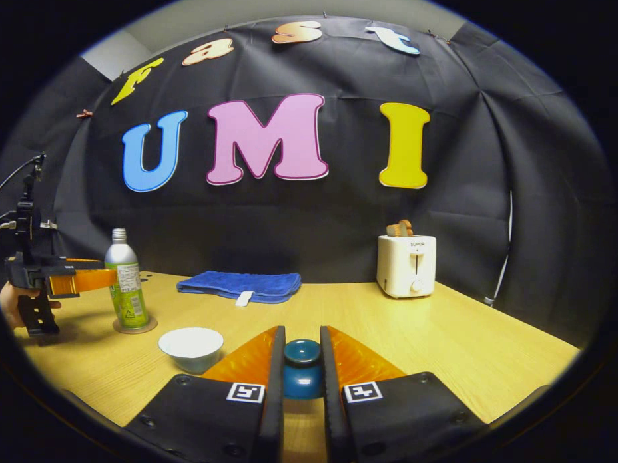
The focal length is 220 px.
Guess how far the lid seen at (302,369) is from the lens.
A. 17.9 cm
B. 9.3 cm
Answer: B. 9.3 cm
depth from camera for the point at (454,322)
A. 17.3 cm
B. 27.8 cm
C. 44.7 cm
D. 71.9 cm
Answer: B. 27.8 cm
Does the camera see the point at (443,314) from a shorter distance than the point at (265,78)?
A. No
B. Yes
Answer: B. Yes
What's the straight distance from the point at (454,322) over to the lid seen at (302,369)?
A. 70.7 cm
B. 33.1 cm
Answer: B. 33.1 cm
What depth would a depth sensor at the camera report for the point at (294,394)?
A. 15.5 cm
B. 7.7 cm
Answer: B. 7.7 cm
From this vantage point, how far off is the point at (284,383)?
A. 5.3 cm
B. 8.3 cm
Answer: B. 8.3 cm
